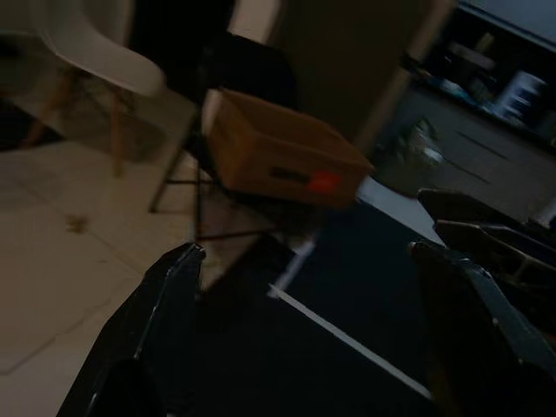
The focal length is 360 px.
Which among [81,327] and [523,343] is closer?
[523,343]

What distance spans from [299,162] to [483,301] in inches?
33.80

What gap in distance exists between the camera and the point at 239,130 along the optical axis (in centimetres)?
91.3

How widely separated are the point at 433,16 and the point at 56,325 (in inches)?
55.46

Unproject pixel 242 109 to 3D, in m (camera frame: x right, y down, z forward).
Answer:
(-0.122, -0.294, 1.079)

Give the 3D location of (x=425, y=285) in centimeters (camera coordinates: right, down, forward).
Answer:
(4.0, 2.3, 10.1)

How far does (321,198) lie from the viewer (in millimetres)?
1035

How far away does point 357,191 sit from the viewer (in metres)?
1.081

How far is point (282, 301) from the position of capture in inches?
47.19

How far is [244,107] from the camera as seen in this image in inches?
42.31

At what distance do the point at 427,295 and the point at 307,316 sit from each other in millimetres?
1145

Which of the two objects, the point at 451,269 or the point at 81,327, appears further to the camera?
the point at 81,327

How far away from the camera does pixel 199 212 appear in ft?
3.508

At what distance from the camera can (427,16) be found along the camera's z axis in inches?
45.33

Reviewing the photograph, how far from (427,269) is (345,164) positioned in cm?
89.5

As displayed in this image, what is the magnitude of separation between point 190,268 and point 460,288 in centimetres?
7.0

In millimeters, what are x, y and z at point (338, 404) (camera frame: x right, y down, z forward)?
(151, 541, 959)

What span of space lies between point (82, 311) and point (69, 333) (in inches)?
2.47

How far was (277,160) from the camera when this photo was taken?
899 millimetres

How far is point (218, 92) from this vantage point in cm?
104.5
